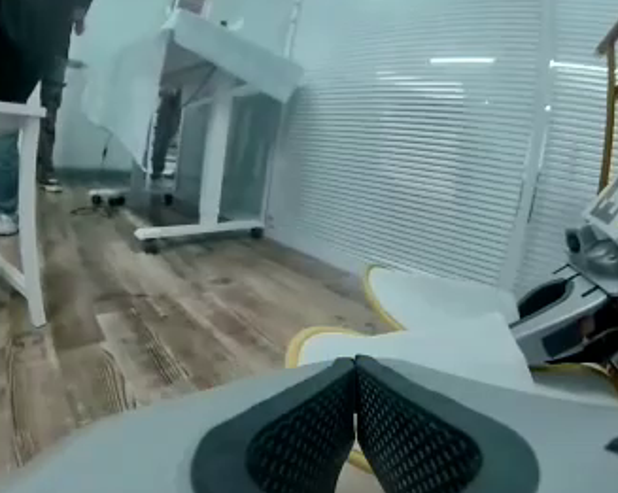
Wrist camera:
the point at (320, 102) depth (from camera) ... 43 in
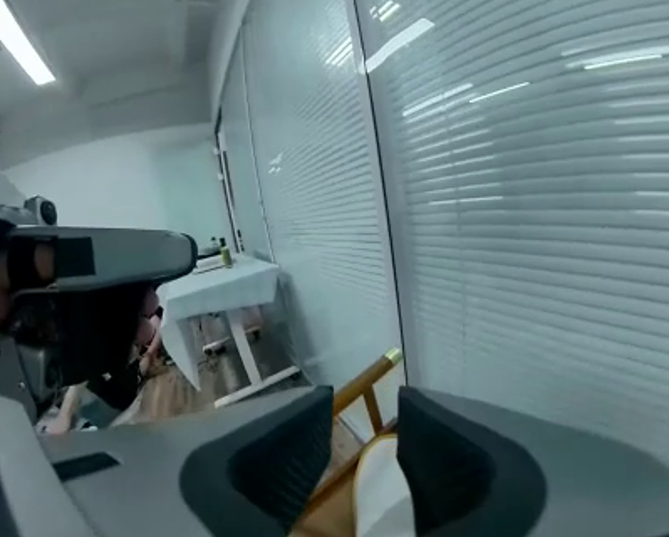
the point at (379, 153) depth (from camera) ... 20 in
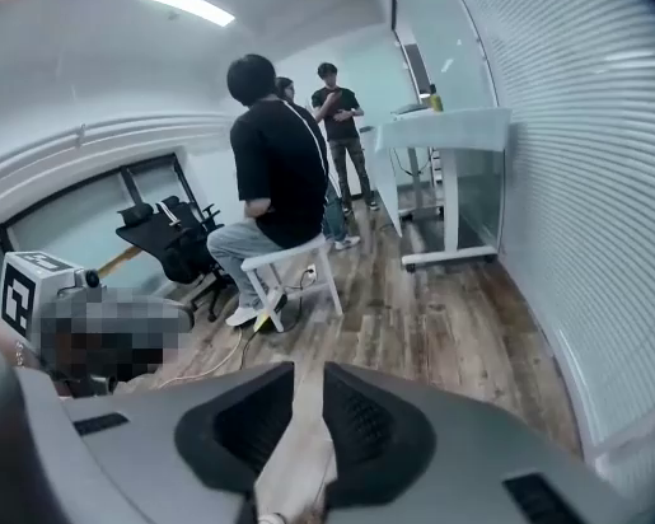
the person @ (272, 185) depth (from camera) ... 25 in
